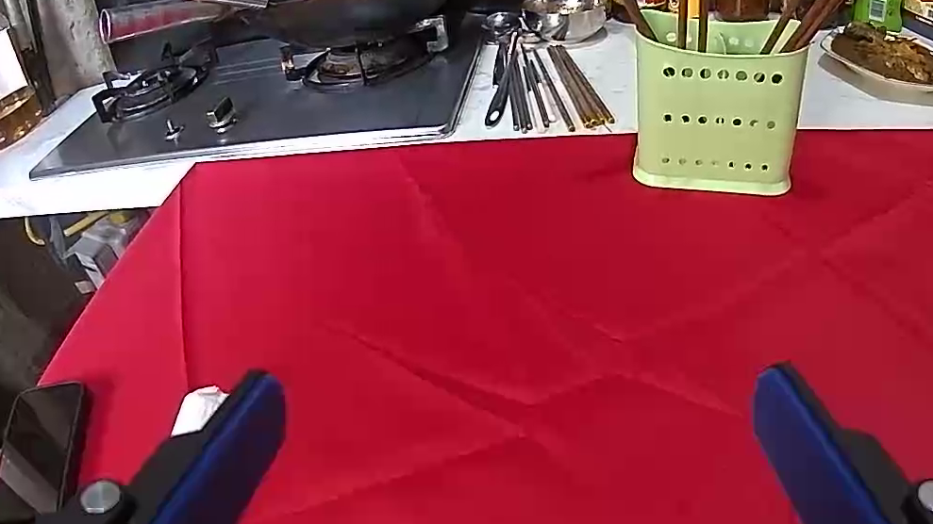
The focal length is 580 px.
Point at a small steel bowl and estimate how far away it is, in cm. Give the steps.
Location: (574, 16)
Edge pixels: (523, 16), (607, 16)
Apparent size = 607 - 523 = 84 px
Actual size ≈ 12.2 cm
Distance from the camera = focal length × actual size / apparent size = 580 × 12.2 / 84 = 84.2 cm
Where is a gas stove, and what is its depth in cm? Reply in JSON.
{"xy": [180, 92], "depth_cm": 80.1}
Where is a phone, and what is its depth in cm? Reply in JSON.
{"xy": [44, 429], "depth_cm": 29.8}
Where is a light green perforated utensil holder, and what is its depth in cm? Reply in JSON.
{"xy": [720, 114], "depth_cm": 44.3}
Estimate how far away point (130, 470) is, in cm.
29.2
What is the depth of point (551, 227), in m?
0.464
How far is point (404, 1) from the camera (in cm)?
64.3
